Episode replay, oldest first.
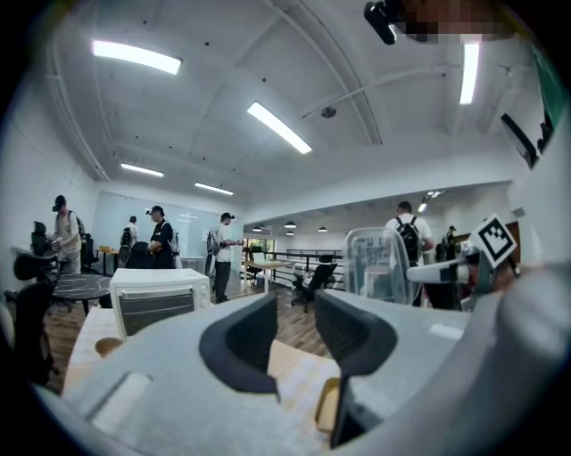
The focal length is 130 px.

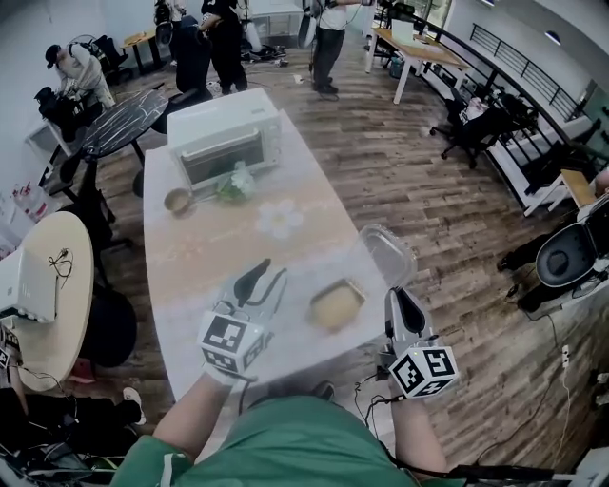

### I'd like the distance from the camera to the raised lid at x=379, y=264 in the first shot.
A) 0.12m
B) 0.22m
B

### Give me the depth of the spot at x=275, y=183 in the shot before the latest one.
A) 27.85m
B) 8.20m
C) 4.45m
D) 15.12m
C

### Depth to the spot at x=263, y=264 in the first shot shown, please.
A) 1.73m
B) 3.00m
B

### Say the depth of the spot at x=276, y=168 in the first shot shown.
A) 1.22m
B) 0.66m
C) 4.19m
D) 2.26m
C

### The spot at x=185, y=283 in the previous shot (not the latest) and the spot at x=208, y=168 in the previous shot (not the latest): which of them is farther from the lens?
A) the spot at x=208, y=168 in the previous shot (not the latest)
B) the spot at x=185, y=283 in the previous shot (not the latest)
A

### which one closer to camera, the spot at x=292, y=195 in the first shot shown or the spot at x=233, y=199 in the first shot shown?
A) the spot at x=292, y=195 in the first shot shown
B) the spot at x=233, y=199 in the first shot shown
A

